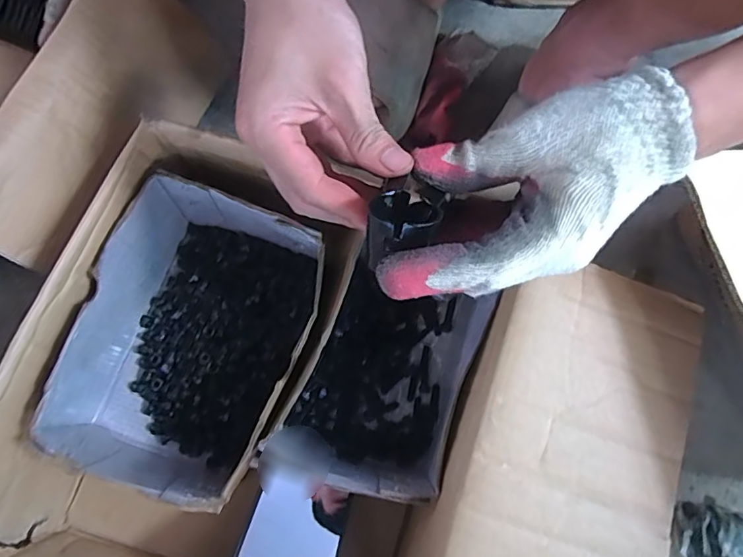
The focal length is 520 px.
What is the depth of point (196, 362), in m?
0.354
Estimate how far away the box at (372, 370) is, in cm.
41.8
